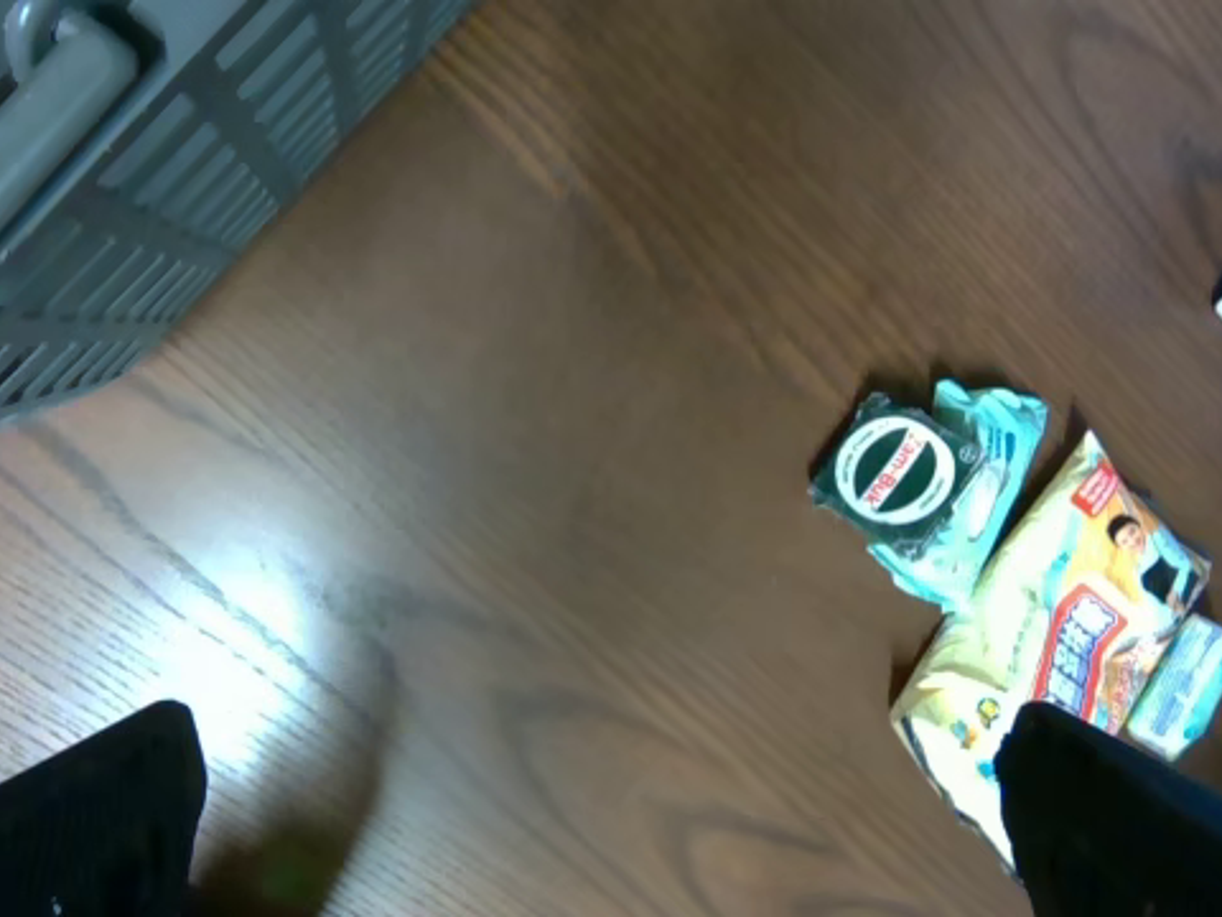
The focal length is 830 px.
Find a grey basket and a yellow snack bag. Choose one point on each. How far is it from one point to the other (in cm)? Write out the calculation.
Grey basket: at (14, 289), depth ≈ 18.1 cm
Yellow snack bag: at (1088, 587), depth ≈ 43.6 cm
Offset across the image ≈ 40.5 cm
Depth offset = 43.6 - 18.1 = 25.5 cm
Straight-line distance = √(offset across the image² + depth offset²) = √(40.5² + 25.5²) = 47.9 cm
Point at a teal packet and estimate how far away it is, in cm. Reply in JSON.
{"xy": [991, 416], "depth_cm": 42.0}
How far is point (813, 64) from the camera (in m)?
0.42
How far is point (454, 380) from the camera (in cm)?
40.4
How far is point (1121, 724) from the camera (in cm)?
44.7
